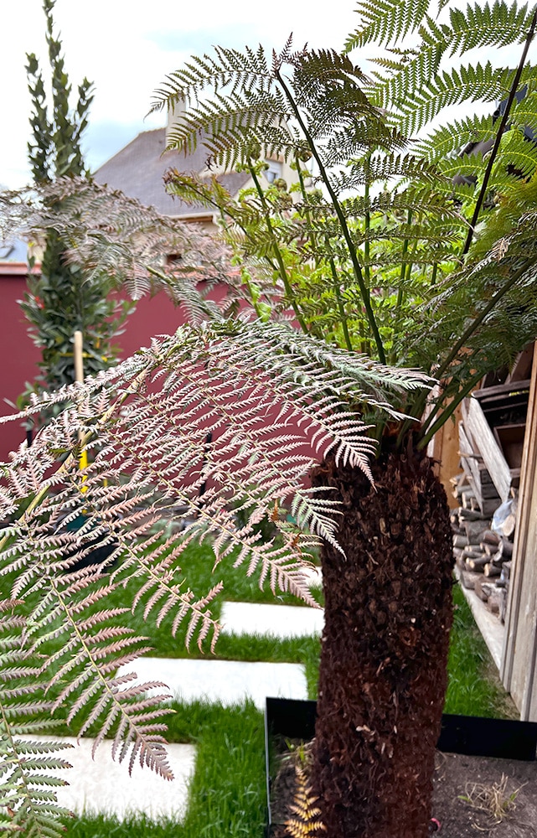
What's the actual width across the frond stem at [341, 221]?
0.01 m.
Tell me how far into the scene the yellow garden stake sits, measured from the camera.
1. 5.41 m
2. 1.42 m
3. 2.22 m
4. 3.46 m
4
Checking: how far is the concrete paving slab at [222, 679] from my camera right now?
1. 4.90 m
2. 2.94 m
2
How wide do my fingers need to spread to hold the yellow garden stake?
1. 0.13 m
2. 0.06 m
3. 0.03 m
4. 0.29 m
3
